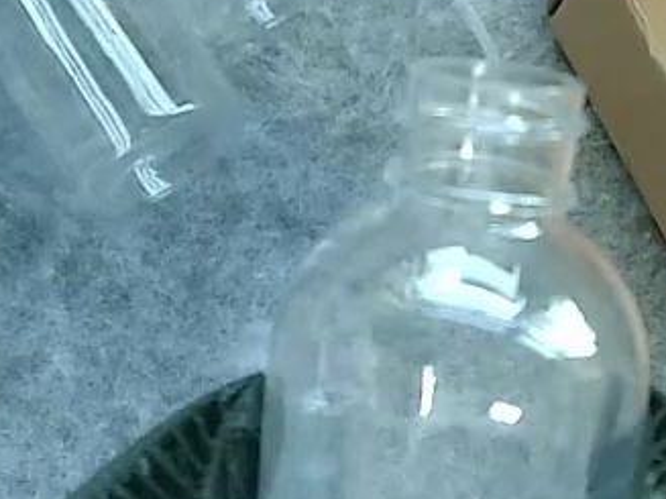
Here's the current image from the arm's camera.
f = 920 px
Q: Distance of the spot at 141,375 from the lens (millimeters)? Reply in plain English.
A: From the look of it, the spot at 141,375 is 207 millimeters from the camera.
Q: Under 90 millimeters from the camera, the spot at 41,455?
A: no
Q: At what distance from the camera does the spot at 640,45 appear (millimeters)? Reply in plain English.
A: The scene depth at the spot at 640,45 is 185 millimeters.
Q: What distance is there between the spot at 196,5 and the spot at 41,455 (millimeters)? Reply in plain English.
A: The vector from the spot at 196,5 to the spot at 41,455 has a length of 111 millimeters.
Q: Can you measure the spot at 27,416 to the spot at 141,375 (millimeters)? Reply in plain English.
A: From the spot at 27,416 to the spot at 141,375 it is 26 millimeters.
